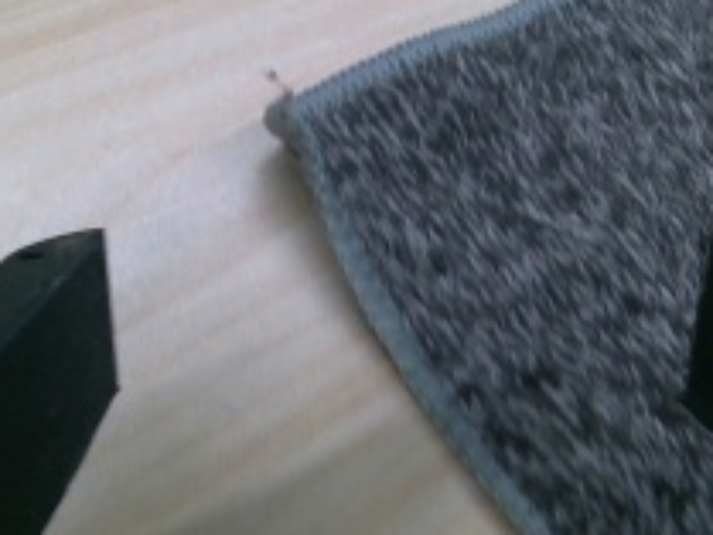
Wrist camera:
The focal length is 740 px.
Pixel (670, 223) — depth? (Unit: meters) 0.147 m
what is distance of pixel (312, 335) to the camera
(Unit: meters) 0.129 m
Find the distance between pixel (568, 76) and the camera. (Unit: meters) 0.156 m
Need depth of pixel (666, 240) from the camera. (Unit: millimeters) 146 mm
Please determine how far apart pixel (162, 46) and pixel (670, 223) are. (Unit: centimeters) 10.7 cm
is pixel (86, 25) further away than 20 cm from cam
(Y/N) N
